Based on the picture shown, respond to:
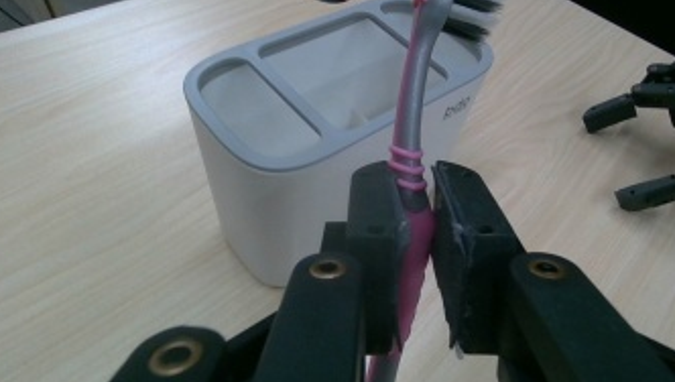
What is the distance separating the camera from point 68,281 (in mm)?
250

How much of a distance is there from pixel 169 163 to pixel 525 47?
35.8 cm

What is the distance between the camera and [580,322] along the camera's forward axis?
0.186 ft

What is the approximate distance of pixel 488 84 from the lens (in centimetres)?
39.3

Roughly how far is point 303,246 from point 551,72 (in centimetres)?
33.1

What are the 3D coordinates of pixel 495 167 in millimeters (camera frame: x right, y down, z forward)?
(121, -18, 330)

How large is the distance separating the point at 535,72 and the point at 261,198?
1.123 feet

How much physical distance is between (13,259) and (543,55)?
1.507 ft

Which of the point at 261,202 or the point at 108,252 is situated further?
the point at 108,252

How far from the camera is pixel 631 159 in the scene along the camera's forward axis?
0.35 meters

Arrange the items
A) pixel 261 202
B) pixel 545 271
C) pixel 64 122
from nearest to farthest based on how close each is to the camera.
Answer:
pixel 545 271 → pixel 261 202 → pixel 64 122

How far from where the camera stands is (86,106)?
329 millimetres

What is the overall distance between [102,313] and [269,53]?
160 mm

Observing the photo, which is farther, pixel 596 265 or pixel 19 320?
pixel 596 265

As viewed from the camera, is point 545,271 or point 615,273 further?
point 615,273

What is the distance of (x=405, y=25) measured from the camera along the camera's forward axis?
0.25 meters

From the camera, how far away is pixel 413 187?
0.09 m

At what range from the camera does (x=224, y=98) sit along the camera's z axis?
0.679ft

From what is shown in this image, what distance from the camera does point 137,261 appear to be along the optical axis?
261mm

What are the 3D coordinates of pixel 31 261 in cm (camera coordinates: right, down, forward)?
(-16.7, 3.8, 25.6)

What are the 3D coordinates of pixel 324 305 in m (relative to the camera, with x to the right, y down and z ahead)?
(-0.002, 0.016, 0.063)

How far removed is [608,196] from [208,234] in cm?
29.1

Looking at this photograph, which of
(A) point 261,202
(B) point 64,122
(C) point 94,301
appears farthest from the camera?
(B) point 64,122
